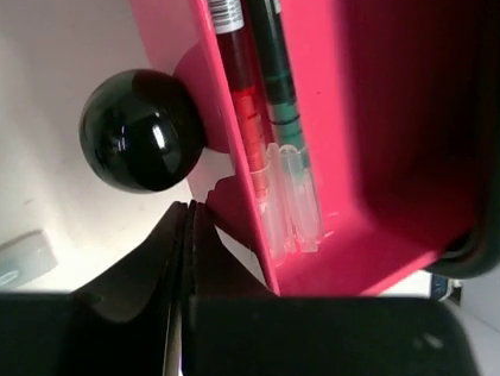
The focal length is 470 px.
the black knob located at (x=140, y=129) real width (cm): 3.1
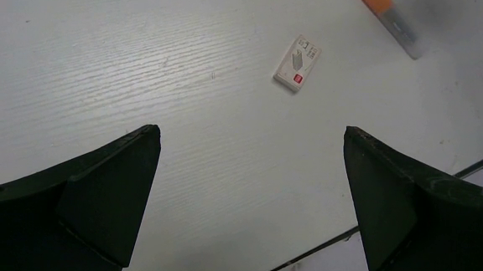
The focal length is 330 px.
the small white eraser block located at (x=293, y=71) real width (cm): 3.1
